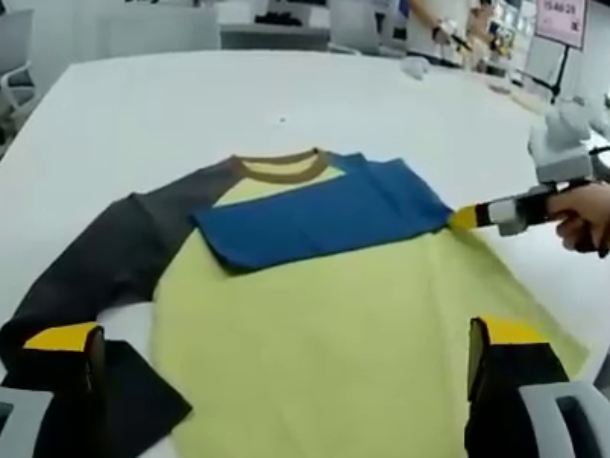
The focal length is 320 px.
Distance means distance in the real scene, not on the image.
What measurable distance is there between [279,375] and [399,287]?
13.7 centimetres

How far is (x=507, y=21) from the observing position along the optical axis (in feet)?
9.183

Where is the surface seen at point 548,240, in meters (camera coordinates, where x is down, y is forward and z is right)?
(0.033, 0.379, 0.364)

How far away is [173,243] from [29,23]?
1.942m

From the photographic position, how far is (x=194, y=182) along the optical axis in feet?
1.153

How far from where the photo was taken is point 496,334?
0.084 meters

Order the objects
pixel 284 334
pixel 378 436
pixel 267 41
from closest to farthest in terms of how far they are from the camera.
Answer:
pixel 378 436 → pixel 284 334 → pixel 267 41

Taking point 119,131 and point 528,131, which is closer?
point 119,131

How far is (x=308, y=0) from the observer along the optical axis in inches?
92.59

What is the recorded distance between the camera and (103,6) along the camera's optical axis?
1599 mm

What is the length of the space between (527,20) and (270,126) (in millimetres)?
4791

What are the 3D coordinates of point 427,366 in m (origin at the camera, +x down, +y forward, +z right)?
(0.111, 0.227, 0.098)

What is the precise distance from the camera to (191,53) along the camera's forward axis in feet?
2.780

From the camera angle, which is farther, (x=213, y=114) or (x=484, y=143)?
(x=484, y=143)

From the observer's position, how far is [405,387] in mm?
212

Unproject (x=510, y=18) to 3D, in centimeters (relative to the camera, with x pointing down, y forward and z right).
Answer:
(-248.2, 280.0, 271.7)

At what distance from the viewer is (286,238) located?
0.310m

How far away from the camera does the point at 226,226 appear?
307 mm

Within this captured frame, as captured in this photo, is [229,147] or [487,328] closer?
[487,328]

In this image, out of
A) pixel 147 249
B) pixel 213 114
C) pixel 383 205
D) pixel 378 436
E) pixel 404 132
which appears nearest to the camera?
pixel 378 436

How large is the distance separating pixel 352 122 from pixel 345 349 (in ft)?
1.468

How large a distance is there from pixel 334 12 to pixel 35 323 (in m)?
2.124

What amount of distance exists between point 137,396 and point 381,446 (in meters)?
0.163
